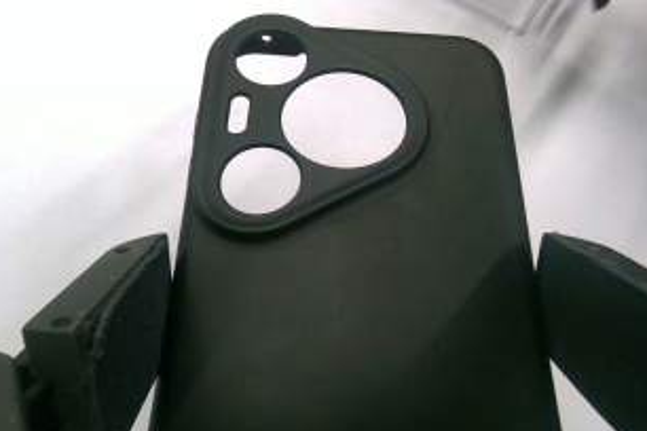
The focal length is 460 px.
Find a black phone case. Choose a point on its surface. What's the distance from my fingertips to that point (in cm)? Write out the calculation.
Where the fingertips would meet: pixel (345, 261), depth: about 11.2 cm
Black phone case: pixel (356, 394), depth: about 7.5 cm
Ahead = object depth - fingertip depth = 7.5 - 11.2 = -3.7 cm
Right of the fingertips: about -0.1 cm
Down from the fingertips: about 2.1 cm
Distance = sqrt(ahead^2 + right^2 + down^2) = sqrt((-3.7)^2 + (-0.1)^2 + 2.1^2) = 4.3 cm
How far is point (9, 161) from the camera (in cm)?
18.8
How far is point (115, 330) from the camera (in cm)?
6.7
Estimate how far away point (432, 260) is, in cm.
8.4
